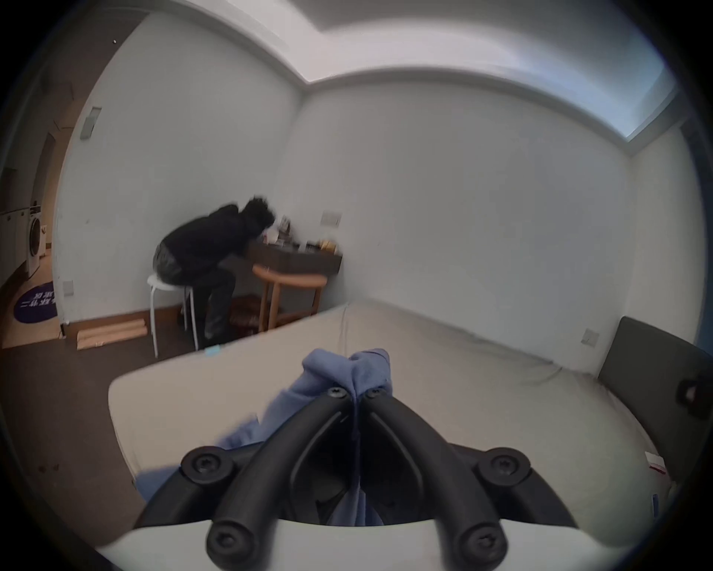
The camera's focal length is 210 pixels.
depth to the surface at <362, 188> ... 1.472 m
camera range to the surface at <324, 153> ... 1.578 m
the surface at <187, 178> or the surface at <422, 399> farther away ... the surface at <187, 178>
the surface at <477, 241> camera depth ... 1.181 m
